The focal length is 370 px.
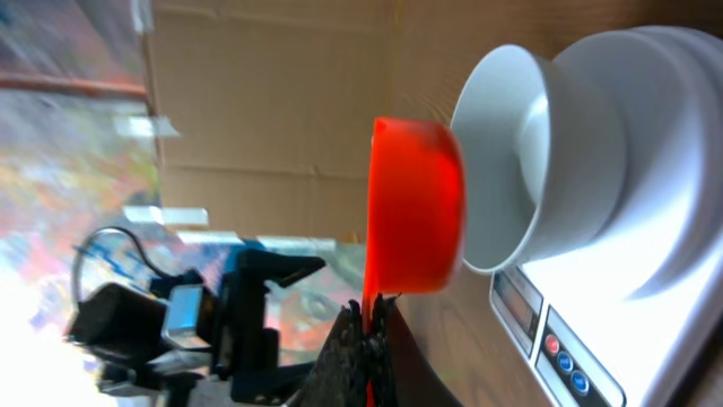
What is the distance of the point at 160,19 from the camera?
852mm

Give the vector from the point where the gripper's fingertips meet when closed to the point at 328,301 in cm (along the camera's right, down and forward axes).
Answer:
(-9.7, 29.0, 110.0)

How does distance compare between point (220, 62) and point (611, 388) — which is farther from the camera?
point (220, 62)

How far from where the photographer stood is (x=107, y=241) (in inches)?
42.29

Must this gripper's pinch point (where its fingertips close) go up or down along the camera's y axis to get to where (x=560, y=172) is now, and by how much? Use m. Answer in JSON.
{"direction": "up", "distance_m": 0.046}

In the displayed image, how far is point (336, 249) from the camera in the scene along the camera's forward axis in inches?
44.24

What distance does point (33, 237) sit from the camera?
1.05 m

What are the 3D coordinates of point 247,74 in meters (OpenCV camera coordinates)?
(-0.272, -0.315, 0.904)

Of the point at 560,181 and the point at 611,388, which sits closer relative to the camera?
the point at 560,181

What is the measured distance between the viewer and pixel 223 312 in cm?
33.3

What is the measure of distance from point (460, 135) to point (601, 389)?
16.5 cm

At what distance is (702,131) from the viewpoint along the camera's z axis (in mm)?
132

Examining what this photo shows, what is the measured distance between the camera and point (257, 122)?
0.95 meters

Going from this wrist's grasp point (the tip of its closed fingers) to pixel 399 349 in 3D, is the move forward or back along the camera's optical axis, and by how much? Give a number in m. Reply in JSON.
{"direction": "back", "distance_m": 0.028}

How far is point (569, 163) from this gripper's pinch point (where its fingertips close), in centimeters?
11.0

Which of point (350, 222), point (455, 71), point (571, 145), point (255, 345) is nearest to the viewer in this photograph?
point (571, 145)

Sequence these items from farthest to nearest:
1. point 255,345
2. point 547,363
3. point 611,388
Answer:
1. point 255,345
2. point 547,363
3. point 611,388

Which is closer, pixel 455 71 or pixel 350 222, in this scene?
pixel 455 71

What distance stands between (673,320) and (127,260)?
1260mm

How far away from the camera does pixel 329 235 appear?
1.09 metres

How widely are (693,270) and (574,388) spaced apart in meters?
0.11

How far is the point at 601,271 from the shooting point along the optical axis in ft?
0.58

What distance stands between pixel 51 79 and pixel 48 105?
0.225 feet

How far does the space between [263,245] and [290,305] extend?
241 mm

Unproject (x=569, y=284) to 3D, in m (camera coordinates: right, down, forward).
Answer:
(0.123, 0.048, 0.212)

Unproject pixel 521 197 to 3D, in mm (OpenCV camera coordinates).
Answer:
(108, -3, 242)

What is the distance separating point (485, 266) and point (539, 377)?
11.5cm
